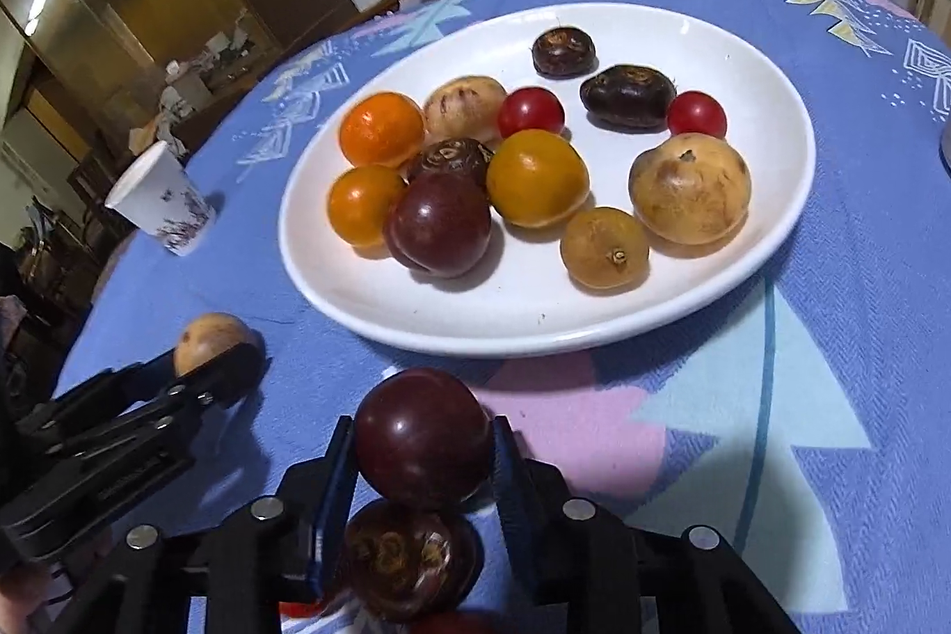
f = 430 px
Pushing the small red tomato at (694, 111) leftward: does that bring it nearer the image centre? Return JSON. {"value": "yes"}
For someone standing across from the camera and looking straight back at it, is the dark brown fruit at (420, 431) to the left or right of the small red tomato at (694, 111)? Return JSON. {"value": "right"}
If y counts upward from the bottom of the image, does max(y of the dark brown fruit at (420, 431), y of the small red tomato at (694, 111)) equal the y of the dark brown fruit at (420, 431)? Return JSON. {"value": "no"}
